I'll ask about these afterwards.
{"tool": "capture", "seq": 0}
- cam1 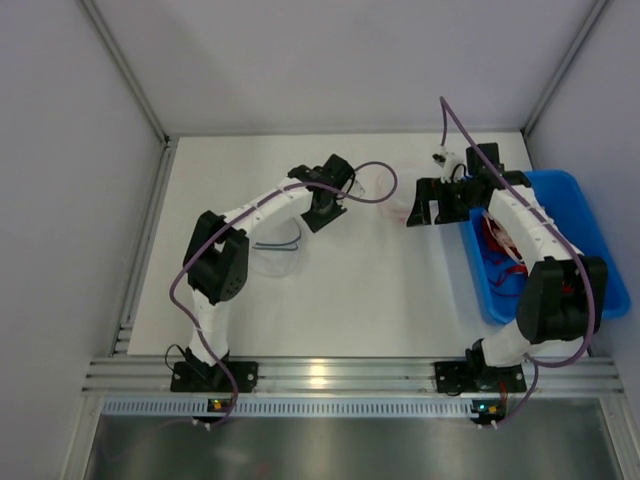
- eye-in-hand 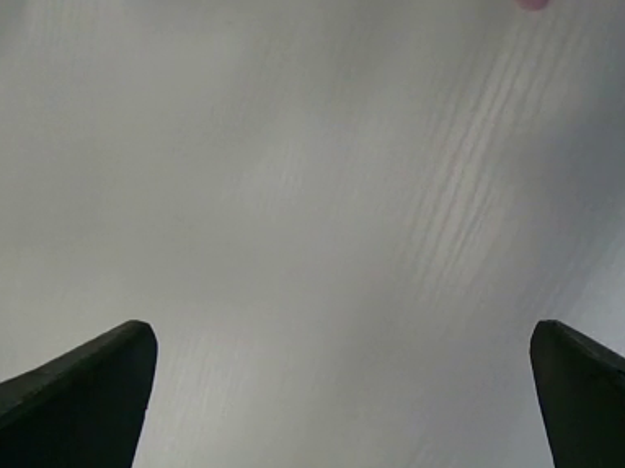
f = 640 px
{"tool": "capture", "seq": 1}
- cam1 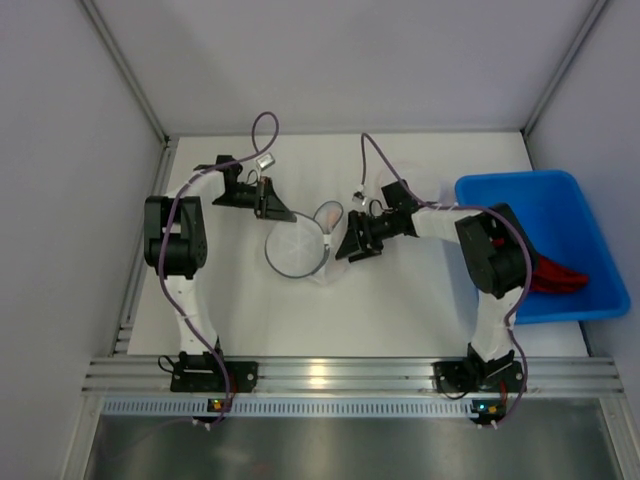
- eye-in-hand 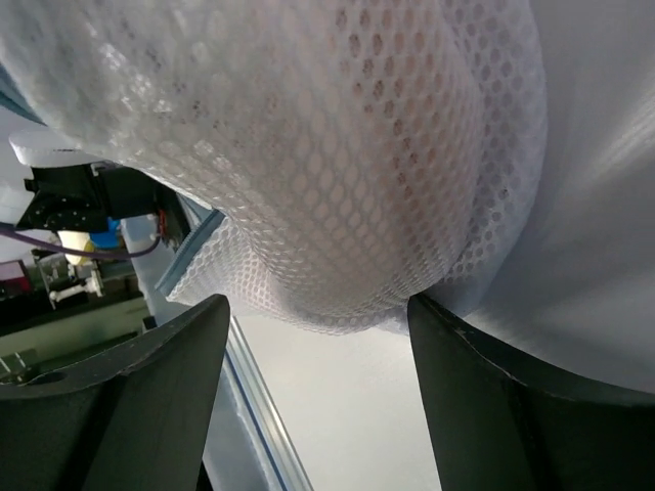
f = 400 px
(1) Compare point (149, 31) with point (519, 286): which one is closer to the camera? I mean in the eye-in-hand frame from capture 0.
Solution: point (519, 286)
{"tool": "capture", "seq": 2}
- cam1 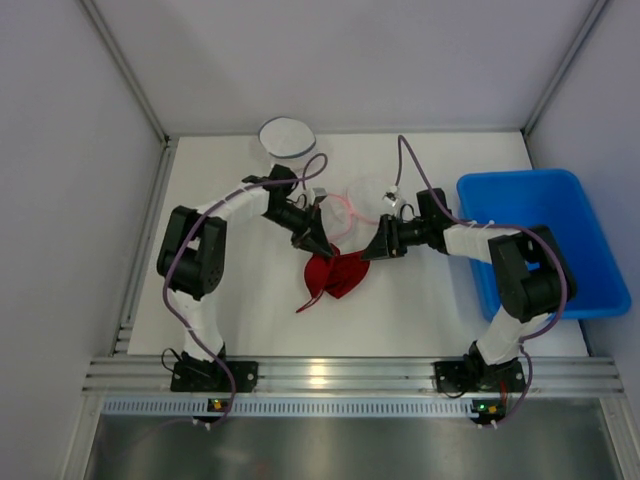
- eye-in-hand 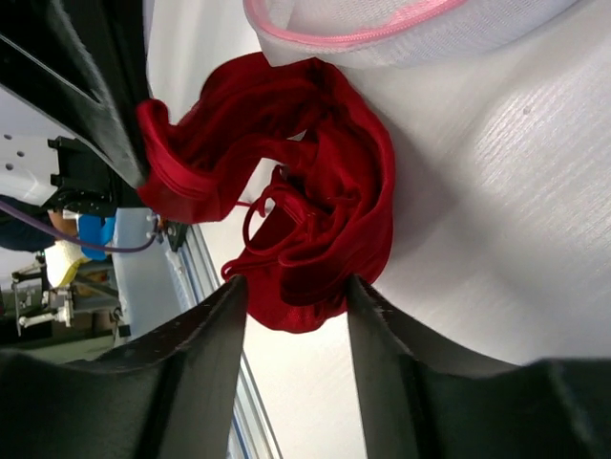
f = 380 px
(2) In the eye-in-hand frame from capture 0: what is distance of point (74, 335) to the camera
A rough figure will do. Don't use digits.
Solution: sixteen inches
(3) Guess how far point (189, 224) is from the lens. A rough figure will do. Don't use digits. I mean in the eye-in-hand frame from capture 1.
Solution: seventeen inches
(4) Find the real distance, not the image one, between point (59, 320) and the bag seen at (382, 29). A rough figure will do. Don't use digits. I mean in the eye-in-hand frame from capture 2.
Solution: one hundred forty-nine inches
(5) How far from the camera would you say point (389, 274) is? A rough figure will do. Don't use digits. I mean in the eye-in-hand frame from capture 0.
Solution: eleven inches
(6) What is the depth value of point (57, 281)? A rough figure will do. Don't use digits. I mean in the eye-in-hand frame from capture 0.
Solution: sixteen inches
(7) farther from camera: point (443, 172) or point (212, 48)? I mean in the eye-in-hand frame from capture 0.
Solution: point (212, 48)
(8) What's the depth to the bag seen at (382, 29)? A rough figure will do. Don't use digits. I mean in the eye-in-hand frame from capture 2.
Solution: five inches
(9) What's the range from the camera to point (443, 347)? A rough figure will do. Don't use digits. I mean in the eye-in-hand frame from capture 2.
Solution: three inches
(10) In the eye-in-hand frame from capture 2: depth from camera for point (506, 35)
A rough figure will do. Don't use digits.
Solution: five inches
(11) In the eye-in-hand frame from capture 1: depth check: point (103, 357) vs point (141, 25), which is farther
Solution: point (103, 357)
